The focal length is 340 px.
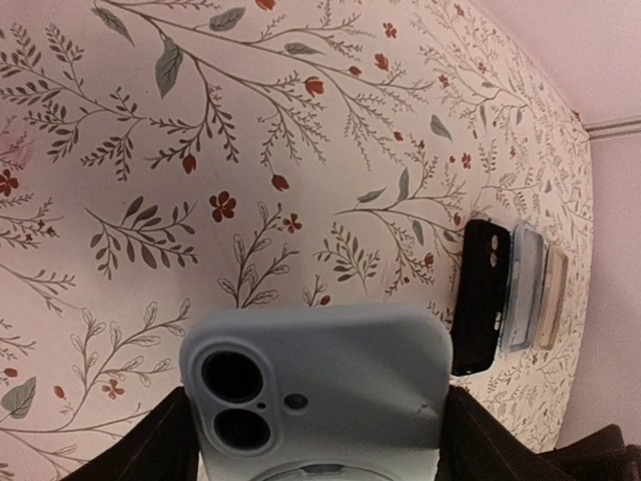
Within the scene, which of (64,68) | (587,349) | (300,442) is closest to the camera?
(300,442)

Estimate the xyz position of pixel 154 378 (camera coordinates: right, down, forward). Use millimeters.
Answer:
(-93, 81, 168)

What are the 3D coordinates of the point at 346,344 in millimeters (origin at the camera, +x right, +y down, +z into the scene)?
(7, 27, 83)

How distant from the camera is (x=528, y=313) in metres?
0.374

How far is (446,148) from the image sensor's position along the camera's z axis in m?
0.289

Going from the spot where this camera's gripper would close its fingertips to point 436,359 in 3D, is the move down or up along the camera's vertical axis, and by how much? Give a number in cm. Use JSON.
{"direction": "up", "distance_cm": 1.9}

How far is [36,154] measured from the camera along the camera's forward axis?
0.136 meters

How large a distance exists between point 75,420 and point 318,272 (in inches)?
7.10

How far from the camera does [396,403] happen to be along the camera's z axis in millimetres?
84

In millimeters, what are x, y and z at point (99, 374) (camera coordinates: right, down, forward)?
(-121, 76, 152)

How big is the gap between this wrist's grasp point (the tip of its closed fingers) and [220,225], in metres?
0.125

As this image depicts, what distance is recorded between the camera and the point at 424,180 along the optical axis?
0.273 m

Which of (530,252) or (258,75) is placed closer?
(258,75)

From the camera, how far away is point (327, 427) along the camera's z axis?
8.4cm

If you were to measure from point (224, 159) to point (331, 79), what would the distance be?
0.327ft

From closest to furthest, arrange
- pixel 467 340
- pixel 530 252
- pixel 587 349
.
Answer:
pixel 467 340 < pixel 530 252 < pixel 587 349

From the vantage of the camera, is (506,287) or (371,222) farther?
(506,287)

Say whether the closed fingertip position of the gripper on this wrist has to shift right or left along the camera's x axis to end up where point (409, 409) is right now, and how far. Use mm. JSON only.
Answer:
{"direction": "right", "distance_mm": 25}

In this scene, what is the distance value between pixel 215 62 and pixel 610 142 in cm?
81.0

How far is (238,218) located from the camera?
0.641 feet

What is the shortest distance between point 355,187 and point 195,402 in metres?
0.184

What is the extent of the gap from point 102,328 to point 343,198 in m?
0.171

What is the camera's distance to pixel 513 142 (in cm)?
35.9

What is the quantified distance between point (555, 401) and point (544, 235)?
1.096 ft

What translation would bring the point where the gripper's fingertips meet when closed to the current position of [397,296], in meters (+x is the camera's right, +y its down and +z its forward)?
(0.061, -0.005, 0.164)

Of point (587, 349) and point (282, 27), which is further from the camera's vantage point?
point (587, 349)

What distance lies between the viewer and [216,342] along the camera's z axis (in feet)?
0.271
